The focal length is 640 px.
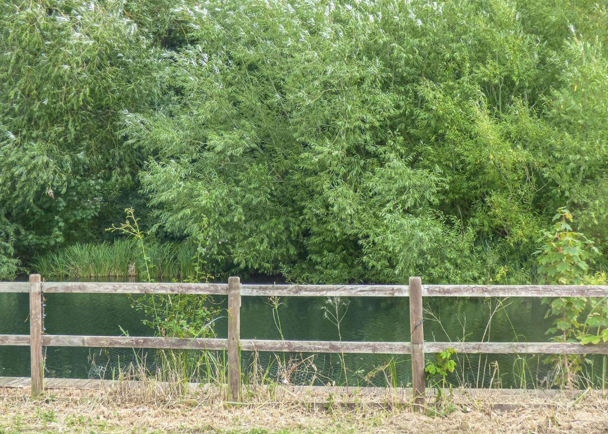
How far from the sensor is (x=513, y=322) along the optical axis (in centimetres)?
1272

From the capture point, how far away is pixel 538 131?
1600 centimetres

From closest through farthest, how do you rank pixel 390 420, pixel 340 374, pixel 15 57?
pixel 390 420 → pixel 340 374 → pixel 15 57

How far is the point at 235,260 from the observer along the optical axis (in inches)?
691

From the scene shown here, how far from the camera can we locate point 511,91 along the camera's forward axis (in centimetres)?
1783

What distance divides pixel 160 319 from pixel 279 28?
37.6 ft

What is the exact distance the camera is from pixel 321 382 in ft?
24.7

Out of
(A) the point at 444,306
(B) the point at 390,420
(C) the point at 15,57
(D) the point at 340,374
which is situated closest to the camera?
(B) the point at 390,420

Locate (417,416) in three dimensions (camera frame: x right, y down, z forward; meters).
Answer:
(0.98, 1.73, 5.56)

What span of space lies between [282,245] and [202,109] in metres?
4.39

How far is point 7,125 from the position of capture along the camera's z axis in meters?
19.0

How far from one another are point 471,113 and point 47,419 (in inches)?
528

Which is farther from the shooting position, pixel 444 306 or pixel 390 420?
pixel 444 306

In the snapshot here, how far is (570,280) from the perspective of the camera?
6.32 metres

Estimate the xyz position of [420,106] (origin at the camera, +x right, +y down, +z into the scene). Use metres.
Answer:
(3.17, -3.02, 17.53)

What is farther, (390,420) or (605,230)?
(605,230)

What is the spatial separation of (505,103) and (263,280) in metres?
8.92

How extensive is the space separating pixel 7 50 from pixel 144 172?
5.69 metres

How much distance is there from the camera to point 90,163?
813 inches

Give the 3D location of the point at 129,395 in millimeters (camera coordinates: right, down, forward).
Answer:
(-1653, 1699, 6043)

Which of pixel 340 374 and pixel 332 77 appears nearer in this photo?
pixel 340 374

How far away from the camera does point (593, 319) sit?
227 inches

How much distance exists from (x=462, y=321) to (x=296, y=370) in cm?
640
